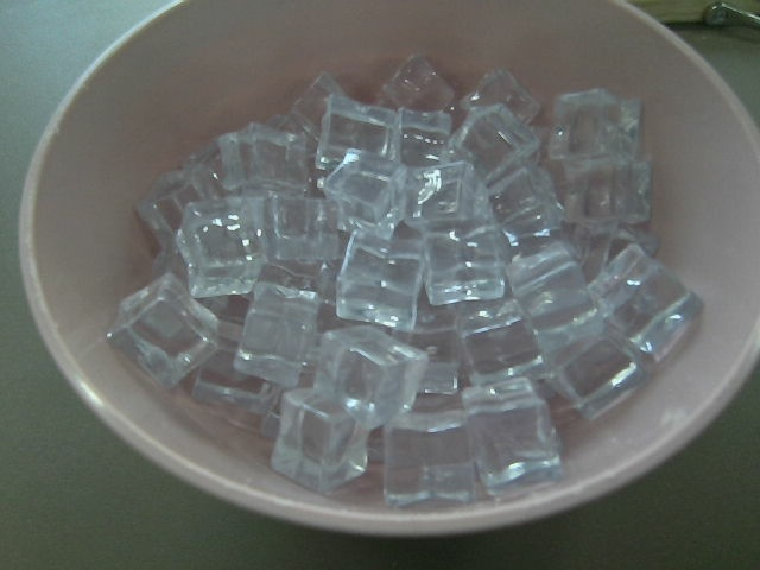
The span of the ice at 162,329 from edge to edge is 0.030 m.
